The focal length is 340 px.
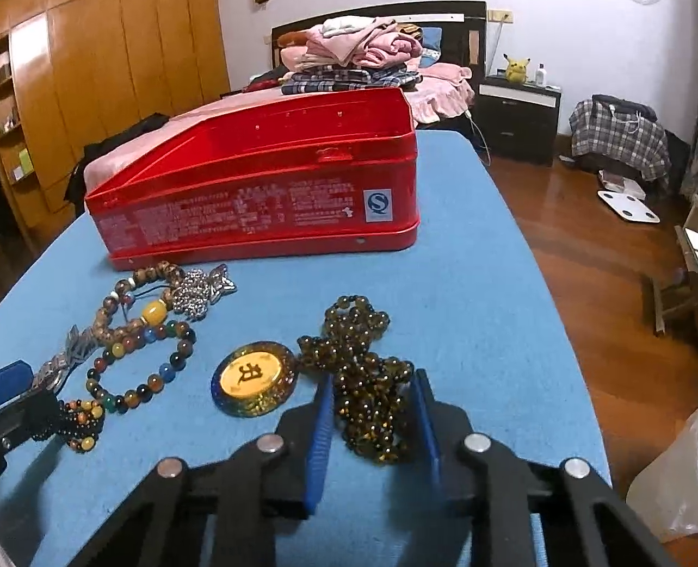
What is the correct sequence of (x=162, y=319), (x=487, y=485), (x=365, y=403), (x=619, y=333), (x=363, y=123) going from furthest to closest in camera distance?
1. (x=619, y=333)
2. (x=363, y=123)
3. (x=162, y=319)
4. (x=365, y=403)
5. (x=487, y=485)

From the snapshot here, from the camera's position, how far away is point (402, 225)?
18.9 centimetres

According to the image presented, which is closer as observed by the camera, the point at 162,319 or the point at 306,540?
the point at 306,540

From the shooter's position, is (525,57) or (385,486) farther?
(525,57)

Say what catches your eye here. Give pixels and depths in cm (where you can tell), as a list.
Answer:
- brown bead necklace (368, 380)
- red tin (264, 200): 18.4 cm
- blue table (487, 293): 16.4 cm
- table cover (460, 315): 15.4 cm

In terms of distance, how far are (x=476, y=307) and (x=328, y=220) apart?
0.095 m

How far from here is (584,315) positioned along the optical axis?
2.545 ft

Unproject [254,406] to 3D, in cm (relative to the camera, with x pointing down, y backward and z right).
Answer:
(4.8, -12.4, -3.8)

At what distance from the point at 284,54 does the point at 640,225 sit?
2.111 meters

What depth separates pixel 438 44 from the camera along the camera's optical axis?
1750mm

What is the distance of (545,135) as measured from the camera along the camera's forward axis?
1.527 metres

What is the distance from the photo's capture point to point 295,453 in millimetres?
76

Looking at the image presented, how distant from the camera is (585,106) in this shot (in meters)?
1.361

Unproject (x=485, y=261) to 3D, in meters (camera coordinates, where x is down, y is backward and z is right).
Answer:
(-0.013, -0.185, 0.080)

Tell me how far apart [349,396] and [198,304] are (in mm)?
106

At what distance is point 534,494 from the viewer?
55mm

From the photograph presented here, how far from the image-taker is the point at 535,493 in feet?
0.180

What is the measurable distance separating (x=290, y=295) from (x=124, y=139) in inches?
75.39
